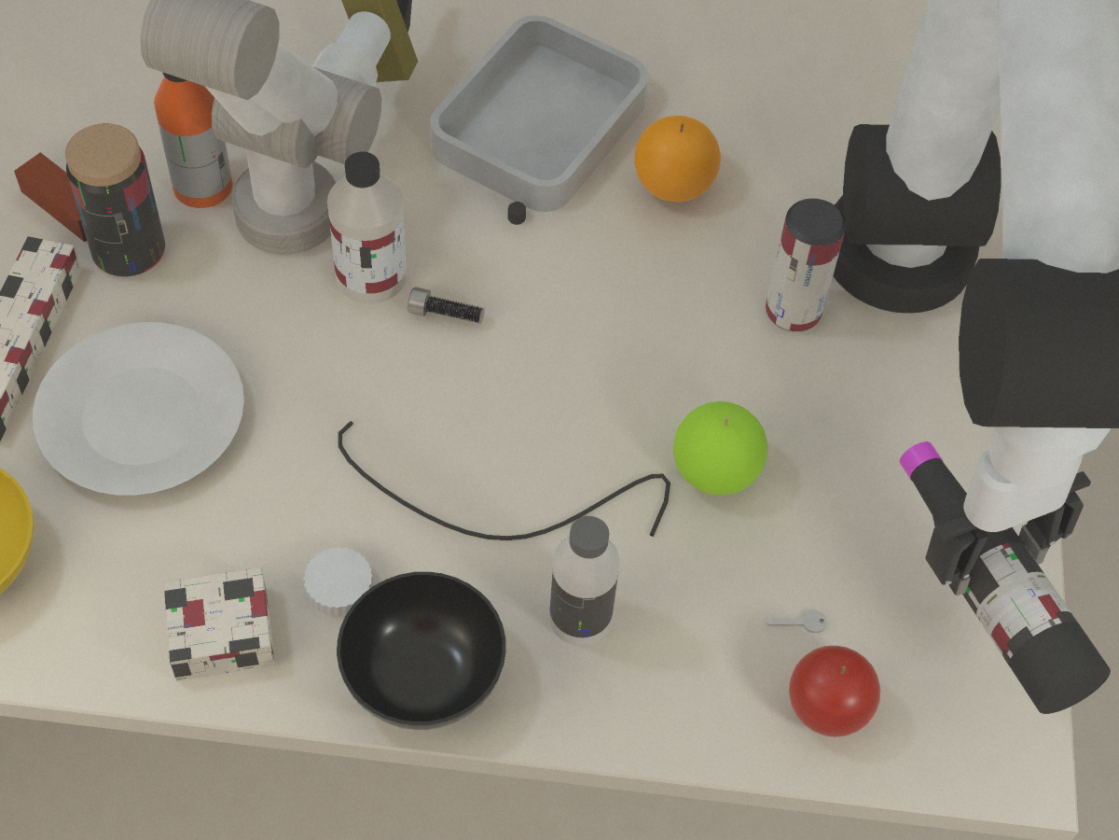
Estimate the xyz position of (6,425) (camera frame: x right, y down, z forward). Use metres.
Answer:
(-0.483, 0.004, 1.504)

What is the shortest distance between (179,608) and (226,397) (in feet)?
0.723

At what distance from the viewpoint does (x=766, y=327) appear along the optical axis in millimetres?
1601

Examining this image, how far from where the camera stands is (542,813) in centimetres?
215.8

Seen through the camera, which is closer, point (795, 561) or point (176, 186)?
point (795, 561)

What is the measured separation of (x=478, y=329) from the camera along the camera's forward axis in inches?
62.44

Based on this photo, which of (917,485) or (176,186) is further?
(176,186)

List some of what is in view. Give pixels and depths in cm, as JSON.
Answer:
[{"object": "key", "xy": [807, 621], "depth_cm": 143.2}]

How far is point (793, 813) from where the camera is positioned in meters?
2.171

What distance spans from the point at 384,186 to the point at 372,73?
14.5 centimetres

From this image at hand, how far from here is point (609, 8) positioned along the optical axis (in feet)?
5.976

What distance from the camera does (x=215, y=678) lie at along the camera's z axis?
1.387m

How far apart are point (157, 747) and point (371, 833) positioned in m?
0.298

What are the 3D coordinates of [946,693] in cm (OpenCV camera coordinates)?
(31.6, 22.2, 140.5)

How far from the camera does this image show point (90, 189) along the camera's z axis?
1.498m

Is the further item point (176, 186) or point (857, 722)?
point (176, 186)

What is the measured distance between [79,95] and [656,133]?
22.92 inches

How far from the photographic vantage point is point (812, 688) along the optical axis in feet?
4.391
